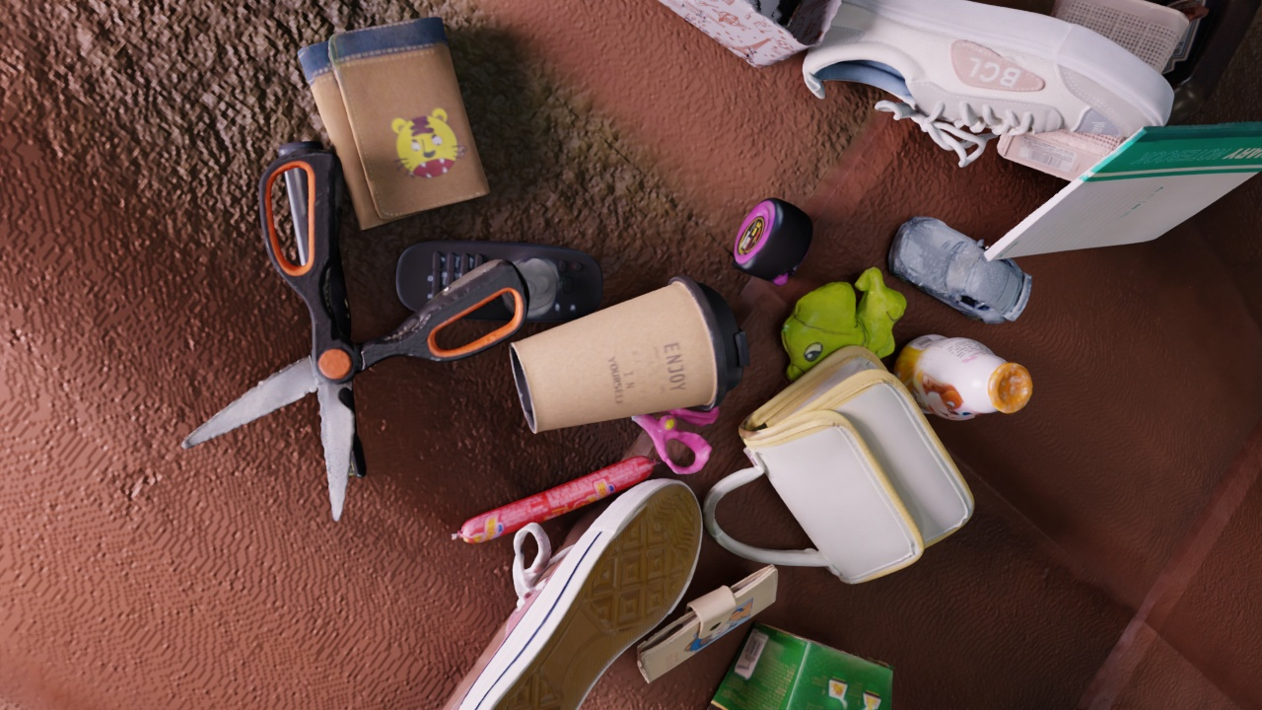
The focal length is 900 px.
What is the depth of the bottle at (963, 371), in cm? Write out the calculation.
Opposite edges: (893, 370), (1032, 386)
Physical size parallel to the image plane ≈ 10.4 cm
Size in the image = √((1032 - 893)² + (386 - 370)²) = 140 px
Depth = focal length × physical size / size in the image = 900 × 10.4 / 140 = 66.9 cm
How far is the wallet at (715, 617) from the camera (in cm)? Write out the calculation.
Opposite edges: (636, 664), (777, 573)
Physical size parallel to the image plane ≈ 12.0 cm
Size in the image = √((777 - 636)² + (664 - 573)²) = 168 px
Depth = focal length × physical size / size in the image = 900 × 12.0 / 168 = 64.3 cm
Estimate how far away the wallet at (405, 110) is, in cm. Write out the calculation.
Opposite edges: (366, 28), (419, 212)
Physical size parallel to the image plane ≈ 12.0 cm
Size in the image = √((419 - 366)² + (212 - 28)²) = 191 px
Depth = focal length × physical size / size in the image = 900 × 12.0 / 191 = 56.5 cm
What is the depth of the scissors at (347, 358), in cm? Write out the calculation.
Opposite edges: (338, 189), (183, 445)
Physical size parallel to the image plane ≈ 18.4 cm
Size in the image = √((338 - 183)² + (445 - 189)²) = 299 px
Depth = focal length × physical size / size in the image = 900 × 18.4 / 299 = 55.4 cm
